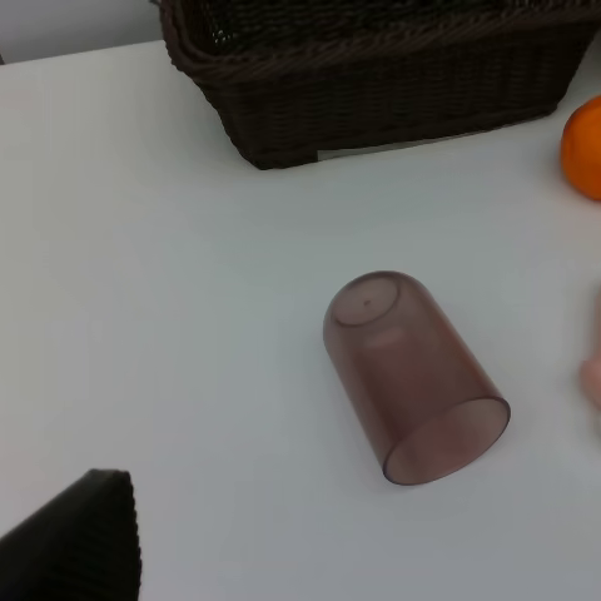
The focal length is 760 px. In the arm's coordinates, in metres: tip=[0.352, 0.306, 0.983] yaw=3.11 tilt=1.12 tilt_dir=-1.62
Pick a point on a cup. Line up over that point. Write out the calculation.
Cup: at (413, 377)
Going straight down, the gripper lands: below the picture
Gap right in the picture: about 0.026 m
Gap up in the picture: about 0.134 m
Picture right, in the arm's axes = (cos(yaw), sin(yaw)) = (cos(3.11), sin(3.11)) = (-1.000, 0.032)
Picture up, in the arm's axes = (-sin(yaw), cos(yaw)) = (-0.032, -1.000)
Move = gap right * picture right + gap up * picture up = 0.026 * (-1.000, 0.032) + 0.134 * (-0.032, -1.000) = (-0.030, -0.133) m
Target = tip + move = (0.352, 0.306) + (-0.030, -0.133) = (0.322, 0.173) m
Length of the move = sqrt((-0.030)^2 + (-0.133)^2) = 0.136 m
Lined up before the move (within 0.02 m)? 0.136 >= 0.02, so no
